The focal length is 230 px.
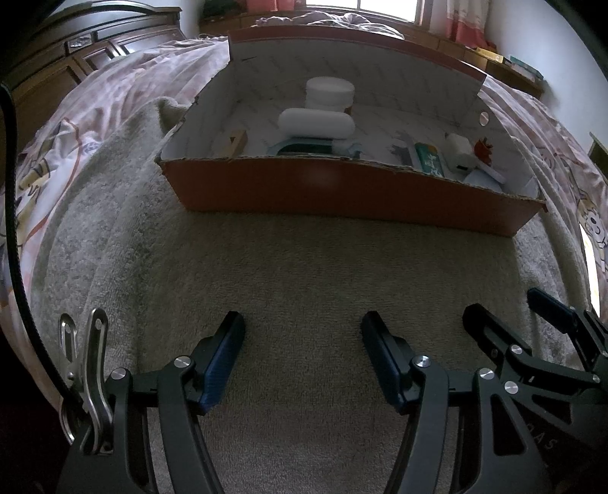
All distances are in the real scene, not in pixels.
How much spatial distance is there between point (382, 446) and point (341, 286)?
0.098 meters

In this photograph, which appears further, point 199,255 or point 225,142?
point 225,142

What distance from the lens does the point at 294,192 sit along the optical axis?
12.8cm

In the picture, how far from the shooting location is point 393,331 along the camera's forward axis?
0.120 metres

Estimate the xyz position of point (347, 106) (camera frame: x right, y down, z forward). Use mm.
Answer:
(36, -125, 165)

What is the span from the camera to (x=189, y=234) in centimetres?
14.3

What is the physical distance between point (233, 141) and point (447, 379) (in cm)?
20.3

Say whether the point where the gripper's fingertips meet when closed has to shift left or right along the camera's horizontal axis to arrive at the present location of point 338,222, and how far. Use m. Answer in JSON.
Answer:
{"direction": "right", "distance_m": 0.022}

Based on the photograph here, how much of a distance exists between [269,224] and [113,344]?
0.122 meters

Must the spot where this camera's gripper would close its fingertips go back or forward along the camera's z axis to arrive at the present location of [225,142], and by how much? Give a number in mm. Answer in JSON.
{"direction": "forward", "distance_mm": 50}

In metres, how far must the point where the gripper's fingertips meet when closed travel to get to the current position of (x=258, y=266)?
0.039

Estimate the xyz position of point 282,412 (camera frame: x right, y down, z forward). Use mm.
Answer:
(-11, 81, 101)

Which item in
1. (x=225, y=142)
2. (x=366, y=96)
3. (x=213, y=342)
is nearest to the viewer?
(x=213, y=342)

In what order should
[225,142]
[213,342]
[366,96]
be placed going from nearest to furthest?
[213,342] < [225,142] < [366,96]

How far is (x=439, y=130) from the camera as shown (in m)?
0.207

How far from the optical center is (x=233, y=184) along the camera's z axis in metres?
0.124

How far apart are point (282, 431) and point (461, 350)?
11.6 centimetres

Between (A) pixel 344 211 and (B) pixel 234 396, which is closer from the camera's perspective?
(B) pixel 234 396

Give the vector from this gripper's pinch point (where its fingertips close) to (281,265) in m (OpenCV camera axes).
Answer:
(-0.013, -0.029, 0.005)

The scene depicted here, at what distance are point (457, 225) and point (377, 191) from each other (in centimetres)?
7.4

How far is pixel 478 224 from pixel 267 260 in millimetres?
152

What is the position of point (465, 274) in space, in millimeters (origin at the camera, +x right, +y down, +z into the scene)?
(113, 13, 135)

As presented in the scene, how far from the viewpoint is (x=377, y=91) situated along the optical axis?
0.661 ft

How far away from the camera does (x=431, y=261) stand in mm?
139

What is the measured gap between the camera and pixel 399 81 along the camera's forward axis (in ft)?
0.602

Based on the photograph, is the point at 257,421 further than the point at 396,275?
No

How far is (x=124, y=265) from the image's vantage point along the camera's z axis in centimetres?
11.1
